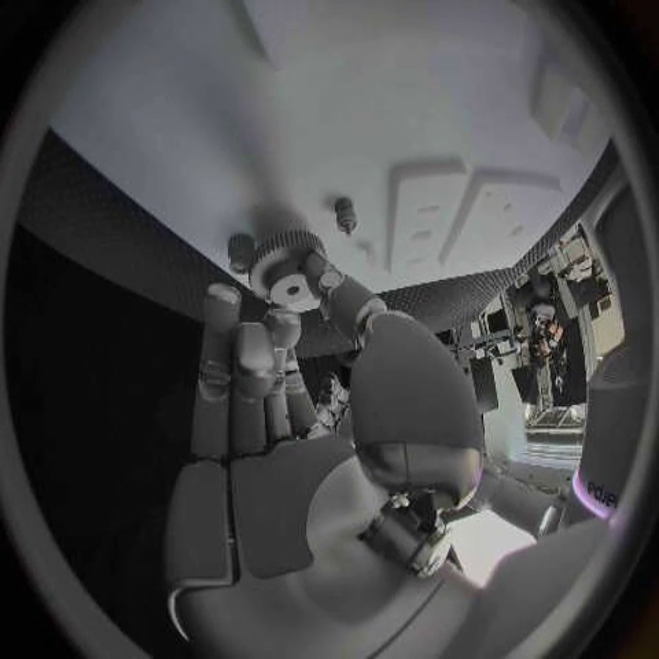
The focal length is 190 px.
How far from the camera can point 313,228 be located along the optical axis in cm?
13.8

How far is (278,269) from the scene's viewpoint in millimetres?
127

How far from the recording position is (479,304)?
1.148 ft

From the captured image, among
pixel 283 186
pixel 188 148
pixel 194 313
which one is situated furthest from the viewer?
pixel 194 313

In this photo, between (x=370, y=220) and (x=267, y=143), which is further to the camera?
(x=370, y=220)

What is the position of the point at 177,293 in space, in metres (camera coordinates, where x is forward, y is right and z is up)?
(0.194, -0.188, 0.037)

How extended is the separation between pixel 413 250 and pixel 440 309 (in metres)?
0.258

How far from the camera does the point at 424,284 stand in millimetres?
250

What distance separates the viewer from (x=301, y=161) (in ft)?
0.290

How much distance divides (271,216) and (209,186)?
0.153 ft

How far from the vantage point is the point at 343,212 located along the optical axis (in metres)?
0.113

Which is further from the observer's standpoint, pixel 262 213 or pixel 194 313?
pixel 194 313

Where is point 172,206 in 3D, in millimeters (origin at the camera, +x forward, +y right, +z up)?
(92, -105, 68)

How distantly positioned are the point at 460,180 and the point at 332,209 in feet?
0.307

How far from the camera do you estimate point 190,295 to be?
204 mm

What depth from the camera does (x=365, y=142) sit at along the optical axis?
8.0 centimetres

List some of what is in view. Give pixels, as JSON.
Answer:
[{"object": "small grey gear", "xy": [288, 275]}]

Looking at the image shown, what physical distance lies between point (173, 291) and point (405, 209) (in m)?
0.261
